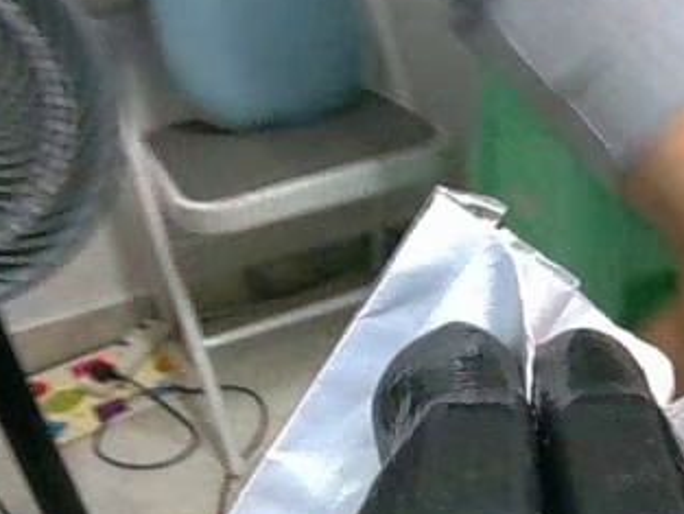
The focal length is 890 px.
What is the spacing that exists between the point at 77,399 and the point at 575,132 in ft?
3.200

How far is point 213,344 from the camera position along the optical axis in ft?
4.093

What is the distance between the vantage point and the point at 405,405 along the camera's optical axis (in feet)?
0.274

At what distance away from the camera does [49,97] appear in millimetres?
624

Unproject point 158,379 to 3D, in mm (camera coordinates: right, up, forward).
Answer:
(-284, -194, 1431)

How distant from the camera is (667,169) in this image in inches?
25.09

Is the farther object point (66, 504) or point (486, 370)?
point (66, 504)

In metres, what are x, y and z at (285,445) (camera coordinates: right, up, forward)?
(-0.007, -0.022, 0.105)

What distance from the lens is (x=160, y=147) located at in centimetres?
126.5

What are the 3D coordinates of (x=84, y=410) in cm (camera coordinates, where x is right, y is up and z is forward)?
(-38.7, -23.4, 139.4)

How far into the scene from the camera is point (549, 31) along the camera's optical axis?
718 millimetres

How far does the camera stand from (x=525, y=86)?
0.750 meters

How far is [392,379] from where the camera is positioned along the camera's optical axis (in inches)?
3.70

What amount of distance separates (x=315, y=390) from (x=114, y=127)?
0.560 meters

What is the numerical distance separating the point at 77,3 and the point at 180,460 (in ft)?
2.604

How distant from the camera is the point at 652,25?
26.48 inches

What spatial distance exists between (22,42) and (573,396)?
593mm

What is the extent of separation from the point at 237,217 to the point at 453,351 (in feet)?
3.318
